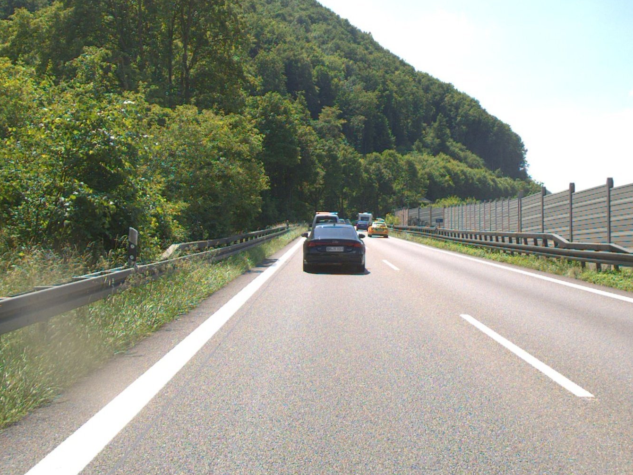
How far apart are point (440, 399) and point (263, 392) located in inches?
61.5

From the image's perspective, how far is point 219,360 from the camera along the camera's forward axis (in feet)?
27.4

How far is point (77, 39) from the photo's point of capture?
29.9m

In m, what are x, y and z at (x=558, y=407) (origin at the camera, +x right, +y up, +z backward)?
(2.03, -1.36, -6.38)

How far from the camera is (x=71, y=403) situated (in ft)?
21.0

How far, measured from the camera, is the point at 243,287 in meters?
17.2

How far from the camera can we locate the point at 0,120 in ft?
64.8

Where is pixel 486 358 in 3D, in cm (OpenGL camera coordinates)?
(190, -130, -852)

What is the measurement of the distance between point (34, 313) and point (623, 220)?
69.5ft

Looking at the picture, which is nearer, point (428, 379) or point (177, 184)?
point (428, 379)

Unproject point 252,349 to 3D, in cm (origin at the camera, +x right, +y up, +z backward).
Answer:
(-75, -127, -912)

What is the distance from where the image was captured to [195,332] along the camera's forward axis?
34.1 feet

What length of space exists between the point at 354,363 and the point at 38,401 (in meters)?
3.33

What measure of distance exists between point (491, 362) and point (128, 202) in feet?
28.5

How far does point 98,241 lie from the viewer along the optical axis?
46.2ft

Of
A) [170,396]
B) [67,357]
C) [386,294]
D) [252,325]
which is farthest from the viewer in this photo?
[386,294]

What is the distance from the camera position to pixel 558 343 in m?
9.64

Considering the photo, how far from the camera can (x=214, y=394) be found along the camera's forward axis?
270 inches

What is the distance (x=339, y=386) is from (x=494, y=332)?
4350mm

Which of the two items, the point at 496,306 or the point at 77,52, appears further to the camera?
the point at 77,52

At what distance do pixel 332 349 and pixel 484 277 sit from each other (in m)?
12.9

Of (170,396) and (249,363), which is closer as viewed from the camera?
(170,396)

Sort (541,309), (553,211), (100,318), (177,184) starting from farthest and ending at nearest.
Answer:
(553,211)
(177,184)
(541,309)
(100,318)
